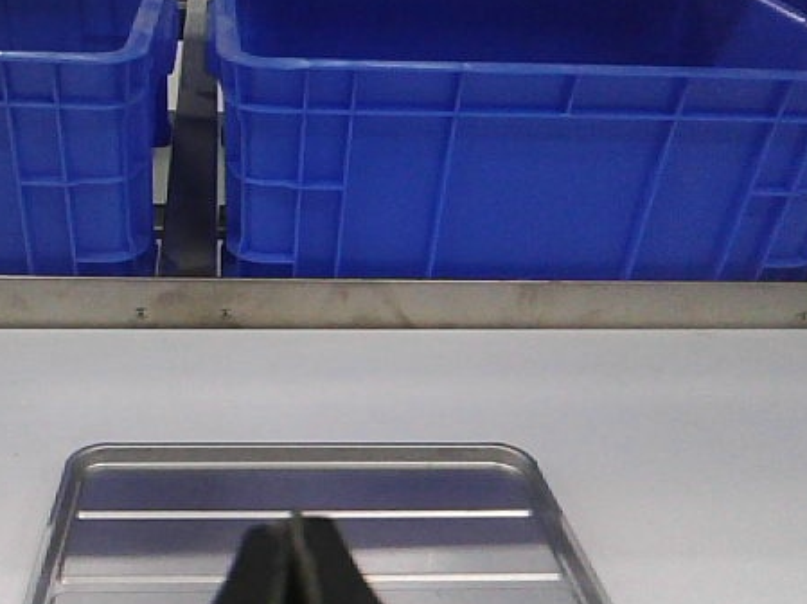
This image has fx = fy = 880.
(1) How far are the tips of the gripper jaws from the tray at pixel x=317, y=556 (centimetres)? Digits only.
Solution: 1.8
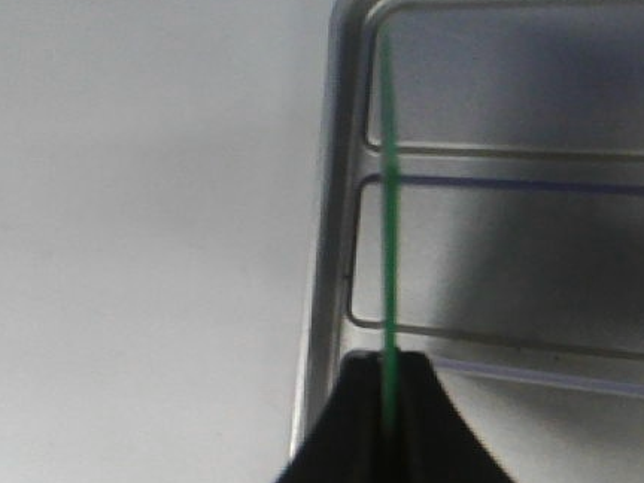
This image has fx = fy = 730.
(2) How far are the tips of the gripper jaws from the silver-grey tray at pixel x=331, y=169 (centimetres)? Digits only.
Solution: 8.4
